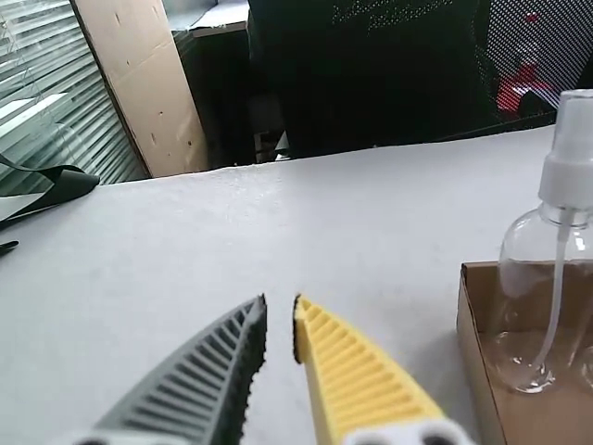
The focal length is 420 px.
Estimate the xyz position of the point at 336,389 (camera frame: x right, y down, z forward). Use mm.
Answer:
(9, 38, 95)

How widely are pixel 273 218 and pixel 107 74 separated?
72.9 centimetres

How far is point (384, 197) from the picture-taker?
398 mm

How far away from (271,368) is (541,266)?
0.523 ft

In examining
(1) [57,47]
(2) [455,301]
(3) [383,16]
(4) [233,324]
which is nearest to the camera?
(4) [233,324]

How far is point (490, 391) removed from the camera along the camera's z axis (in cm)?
18.1

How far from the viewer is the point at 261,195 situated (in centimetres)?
43.7

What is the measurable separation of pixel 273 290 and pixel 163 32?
1.14m

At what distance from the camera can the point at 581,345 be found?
9.12 inches

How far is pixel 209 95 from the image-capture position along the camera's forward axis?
1.59 metres

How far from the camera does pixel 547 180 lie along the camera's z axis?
0.16m

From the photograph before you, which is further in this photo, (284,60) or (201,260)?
(284,60)

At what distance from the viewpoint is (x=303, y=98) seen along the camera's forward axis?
1.939 feet

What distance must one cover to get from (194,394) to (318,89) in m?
0.54

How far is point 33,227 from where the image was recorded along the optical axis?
45.6 centimetres

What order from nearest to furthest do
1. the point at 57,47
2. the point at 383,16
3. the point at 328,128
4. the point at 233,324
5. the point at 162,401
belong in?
the point at 162,401, the point at 233,324, the point at 383,16, the point at 328,128, the point at 57,47

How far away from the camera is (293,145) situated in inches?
26.14

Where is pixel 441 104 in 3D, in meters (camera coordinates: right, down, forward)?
(0.197, -0.162, 0.570)

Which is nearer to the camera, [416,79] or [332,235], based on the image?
[332,235]

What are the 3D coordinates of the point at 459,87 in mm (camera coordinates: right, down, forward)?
(214, -179, 552)

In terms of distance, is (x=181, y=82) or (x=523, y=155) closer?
(x=523, y=155)

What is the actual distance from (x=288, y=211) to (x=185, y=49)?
1.19m

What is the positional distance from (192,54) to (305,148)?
3.213 feet
